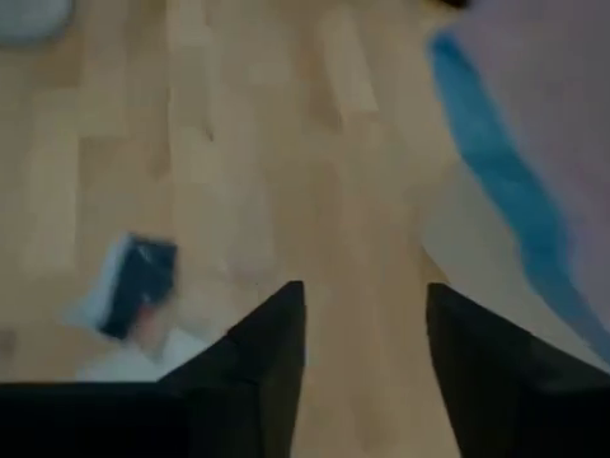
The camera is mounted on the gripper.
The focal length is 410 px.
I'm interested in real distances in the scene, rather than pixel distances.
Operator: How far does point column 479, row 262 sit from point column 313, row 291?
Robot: ~6.6in.
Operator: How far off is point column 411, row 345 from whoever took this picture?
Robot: ~14.2in.
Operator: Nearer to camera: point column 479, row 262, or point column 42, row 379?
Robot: Point column 42, row 379.
